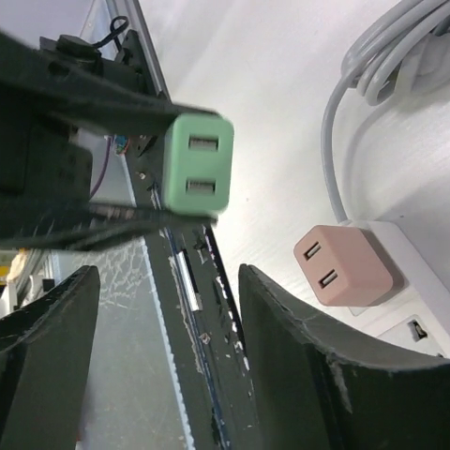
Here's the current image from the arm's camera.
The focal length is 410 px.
Q: From this photo, how wide is the plug at pixel column 199, row 136? Report lengths in centimetres. Answer in a sentence.
A: To fit around the plug at pixel column 199, row 136, the fingers should spread 2.7 centimeters.
Q: What is the real-world size of the plug at pixel column 199, row 136 at its longest? Report lengths in centimetres. Answer in a sentence.
A: Physically, the plug at pixel column 199, row 136 is about 4.0 centimeters in length.
Q: Range to the white power strip at pixel column 423, row 304? Report lengths in centimetres. Answer in a sentence.
A: The z-distance from the camera to the white power strip at pixel column 423, row 304 is 20.9 centimeters.
